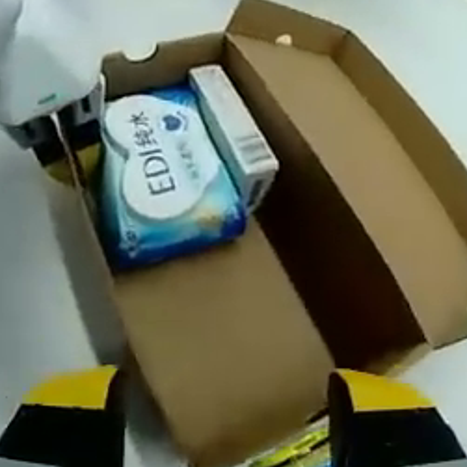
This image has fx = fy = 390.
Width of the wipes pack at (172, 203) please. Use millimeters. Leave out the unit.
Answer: 92
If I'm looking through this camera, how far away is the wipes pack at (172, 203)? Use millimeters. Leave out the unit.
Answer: 261
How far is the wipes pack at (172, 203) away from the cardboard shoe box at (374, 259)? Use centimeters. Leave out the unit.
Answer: 13.7
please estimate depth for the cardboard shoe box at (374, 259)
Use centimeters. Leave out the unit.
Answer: 23.0
